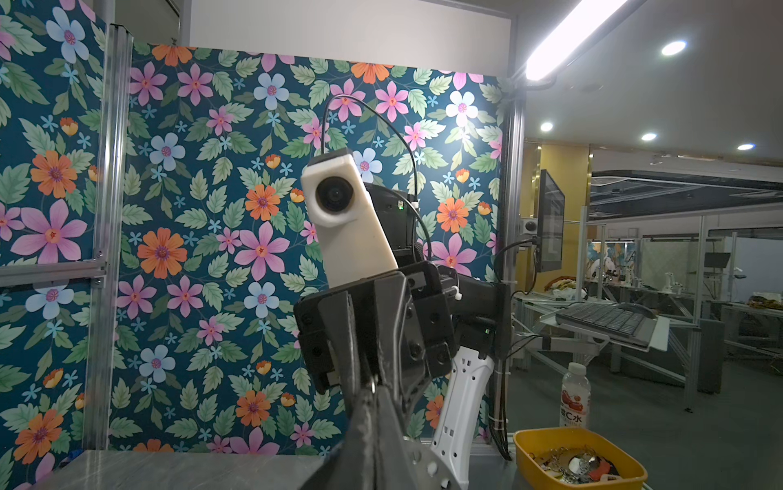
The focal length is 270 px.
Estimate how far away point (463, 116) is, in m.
0.746
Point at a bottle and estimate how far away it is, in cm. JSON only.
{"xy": [575, 392], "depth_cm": 76.5}
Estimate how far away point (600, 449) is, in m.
0.672
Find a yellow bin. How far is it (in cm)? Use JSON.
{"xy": [536, 441], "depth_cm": 68.6}
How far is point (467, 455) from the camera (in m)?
0.433
